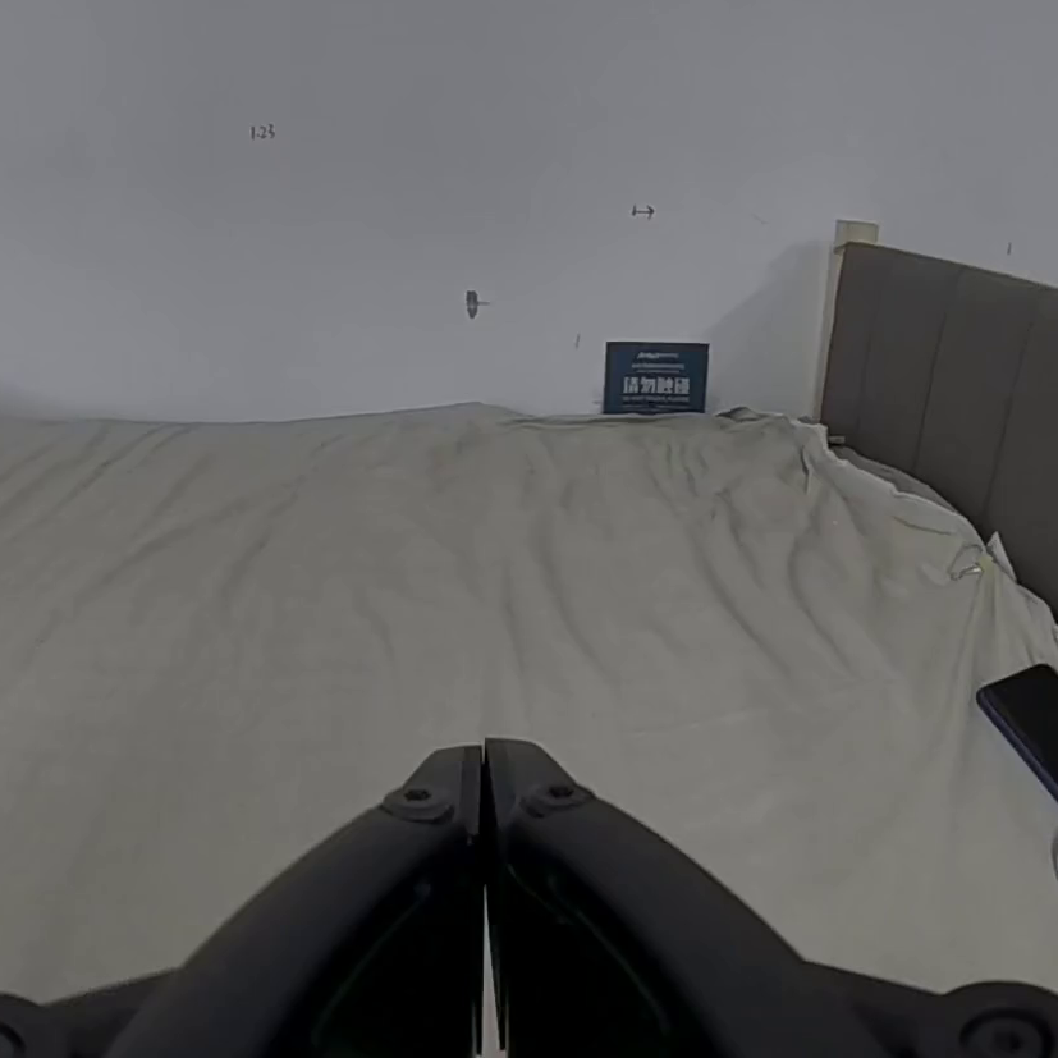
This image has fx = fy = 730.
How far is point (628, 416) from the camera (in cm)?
119.9
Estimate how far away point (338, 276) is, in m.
1.141
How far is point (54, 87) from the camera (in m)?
1.010
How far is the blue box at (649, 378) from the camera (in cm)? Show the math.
True size ≈ 17.7 cm
Opposite edges: (605, 378), (706, 378)
Size in the image = 706 - 605 = 101 px
Distance from the camera = focal length * true size / size in the image = 730 * 17.7 / 101 = 127.9 cm
